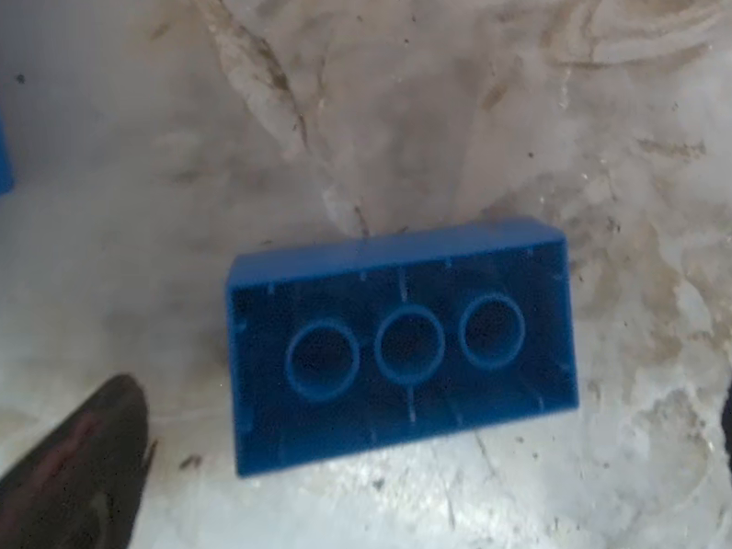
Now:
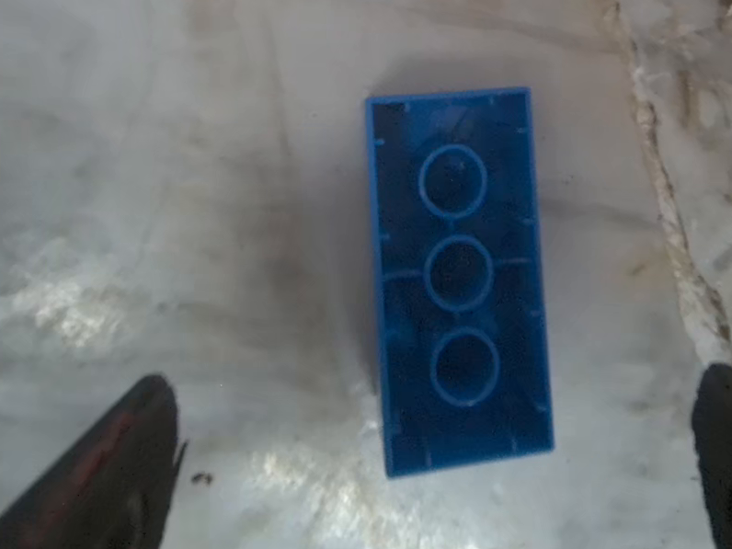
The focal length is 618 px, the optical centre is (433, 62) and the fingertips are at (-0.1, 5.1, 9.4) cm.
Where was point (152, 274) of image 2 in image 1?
out of view
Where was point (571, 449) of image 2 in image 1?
[104, 234]
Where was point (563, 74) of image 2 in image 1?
out of view
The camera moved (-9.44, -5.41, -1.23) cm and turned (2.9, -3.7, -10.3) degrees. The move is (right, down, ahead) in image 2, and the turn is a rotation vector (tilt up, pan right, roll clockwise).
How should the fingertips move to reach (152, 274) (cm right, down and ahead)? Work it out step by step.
In image 1: out of view, so can't triangulate
Depth ≈ 12.7 cm
Right of the camera ≈ -5.8 cm
Down from the camera ≈ 4.1 cm
From the fingertips = (right, down, depth) − fingertips = (-5.8, 4.1, 12.7) − (-0.1, 5.1, 9.4) = (-5.7, -1.0, 3.3) cm
Is that point where the fingertips would close? no
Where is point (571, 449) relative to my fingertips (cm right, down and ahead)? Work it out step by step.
In image 1: (104, 234)
Lens distortion: small
Corrected for the turn = (104, 234) rotated by (-2.9, 3.7, 10.3) degrees = (122, 204)
Parallax in x = 122 − 571 = -449 px
Pixels from centre = 122 − 433 = -311 px
Depth = (focal length × move right − pixels from centre × move ahead) / parallax = (618 × (-9.44) − (-311) × (-1.23)) / (-449) = (-5833.92 − 382.53) / (-449) = -6216.45 / (-449) = 13.8 cm
Right of the camera ≈ 3.1 cm
Down from the camera ≈ 8.1 cm
From the fingertips = (right, down, depth) − fingertips = (3.1, 8.1, 13.8) − (-0.1, 5.1, 9.4) = (3.2, 3.0, 4.4) cm
Is that point where the fingertips would close? no
